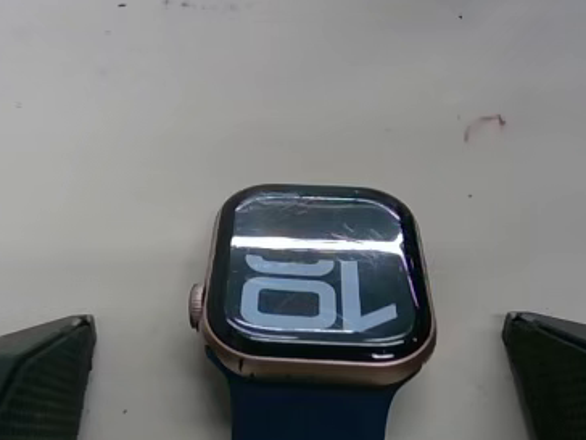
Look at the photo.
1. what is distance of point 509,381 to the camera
About 10.0cm.
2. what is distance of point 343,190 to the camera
About 10.8cm.
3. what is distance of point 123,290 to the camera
About 10.7cm.
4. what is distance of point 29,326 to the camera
About 10.2cm.
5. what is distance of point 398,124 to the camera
About 13.2cm.
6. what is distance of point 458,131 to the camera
About 13.1cm.
